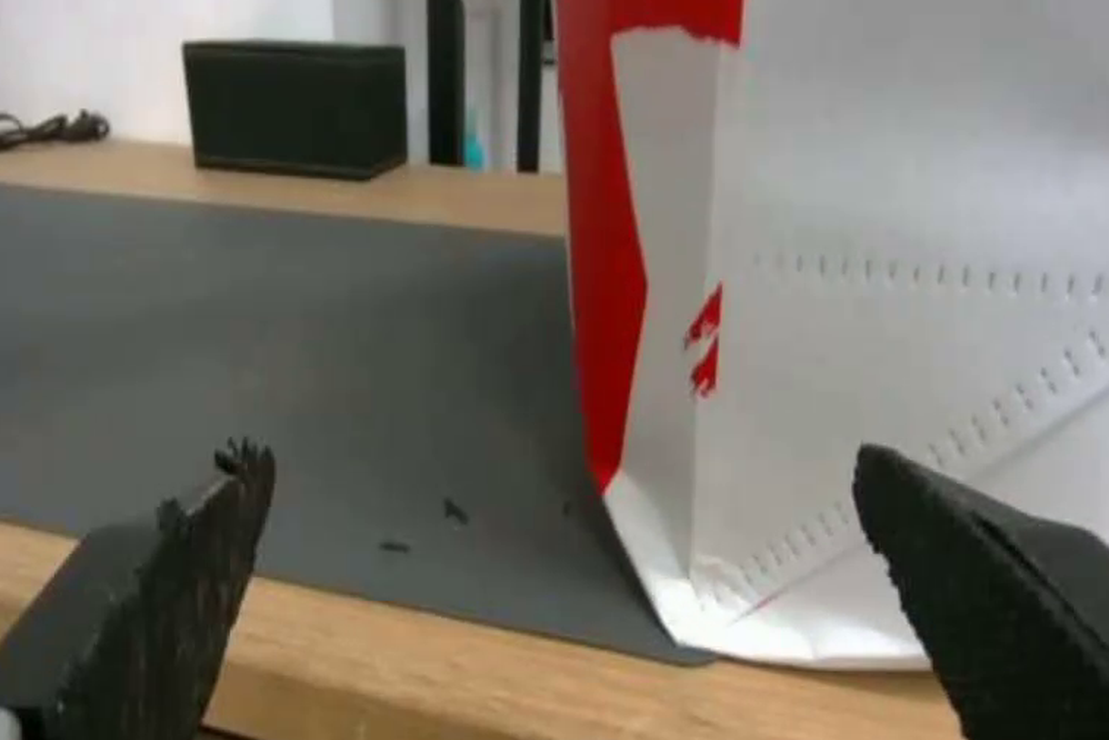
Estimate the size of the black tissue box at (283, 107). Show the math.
Real size ≈ 22.5 cm
Edges: (190, 104), (405, 113)
Size in the image = √((405 − 190)² + (113 − 104)²) = 215 px
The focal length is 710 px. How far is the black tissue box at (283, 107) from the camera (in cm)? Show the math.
Distance from the camera = focal length × real size ÷ size in the image = 710 × 22.5 ÷ 215 = 74.3 cm
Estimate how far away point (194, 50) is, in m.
0.726
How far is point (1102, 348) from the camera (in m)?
0.190
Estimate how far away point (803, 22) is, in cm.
17.4
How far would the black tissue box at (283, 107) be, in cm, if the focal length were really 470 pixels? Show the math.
Distance from the camera = focal length × real size ÷ size in the image = 470 × 22.5 ÷ 215 = 49.2 cm
